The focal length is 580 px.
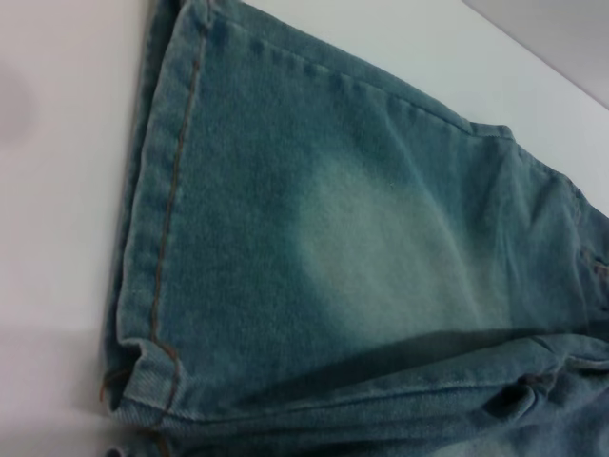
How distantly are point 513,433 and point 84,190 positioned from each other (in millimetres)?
280

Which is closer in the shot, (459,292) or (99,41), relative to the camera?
(99,41)

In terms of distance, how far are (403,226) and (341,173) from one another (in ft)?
0.172

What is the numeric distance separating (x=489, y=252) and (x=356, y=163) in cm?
12.8

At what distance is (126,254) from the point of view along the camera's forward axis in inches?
7.95

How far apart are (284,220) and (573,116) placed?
406 millimetres

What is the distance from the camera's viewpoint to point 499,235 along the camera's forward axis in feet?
1.270

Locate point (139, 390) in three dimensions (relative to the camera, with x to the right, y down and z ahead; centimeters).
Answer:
(-5.0, 5.0, 18.3)

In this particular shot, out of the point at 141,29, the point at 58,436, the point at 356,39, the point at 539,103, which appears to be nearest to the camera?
the point at 58,436

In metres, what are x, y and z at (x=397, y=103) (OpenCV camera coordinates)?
(0.057, -0.074, 0.336)

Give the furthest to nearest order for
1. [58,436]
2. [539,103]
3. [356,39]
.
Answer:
[539,103], [356,39], [58,436]

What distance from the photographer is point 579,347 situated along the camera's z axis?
1.188ft

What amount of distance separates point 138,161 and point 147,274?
4.4 cm

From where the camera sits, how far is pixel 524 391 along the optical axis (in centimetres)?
29.5

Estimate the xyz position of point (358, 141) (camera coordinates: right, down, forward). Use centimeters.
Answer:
(3.2, -4.8, 30.7)

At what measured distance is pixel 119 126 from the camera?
0.216 metres

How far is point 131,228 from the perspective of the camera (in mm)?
206

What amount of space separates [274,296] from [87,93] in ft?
0.351

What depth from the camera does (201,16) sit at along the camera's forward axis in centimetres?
24.8

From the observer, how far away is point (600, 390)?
0.388m

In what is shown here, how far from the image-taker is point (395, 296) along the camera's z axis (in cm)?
30.1

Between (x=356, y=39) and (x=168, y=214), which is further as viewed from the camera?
(x=356, y=39)

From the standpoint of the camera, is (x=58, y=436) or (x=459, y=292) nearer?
(x=58, y=436)
